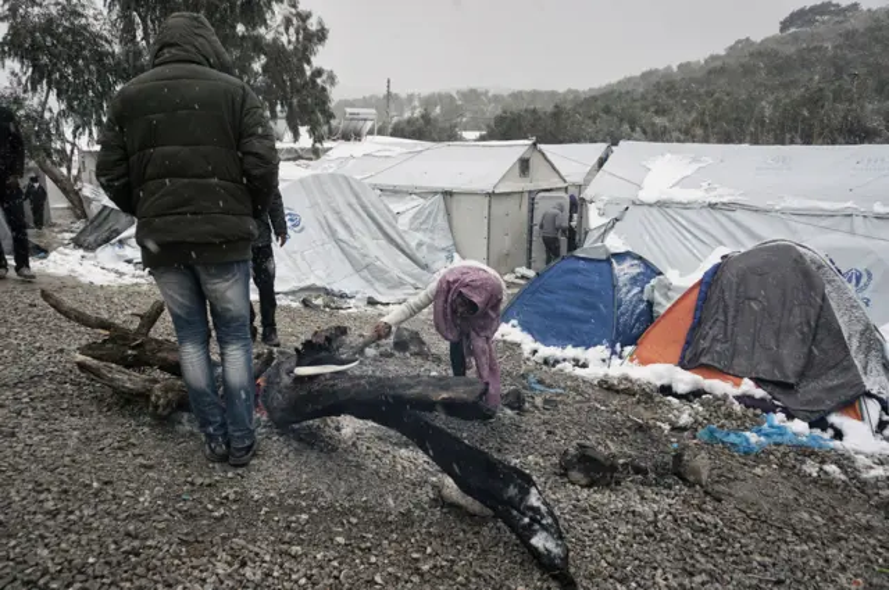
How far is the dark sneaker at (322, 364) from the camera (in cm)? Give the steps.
Edge pixels: (293, 369), (359, 360)
Physical size across the line of sight ≈ 38.2 cm
Apparent size = √((359 − 293)² + (369 − 360)²) = 67 px
Focal length ≈ 580 px
Distance = focal length × physical size / apparent size = 580 × 38.2 / 67 = 330.7 cm
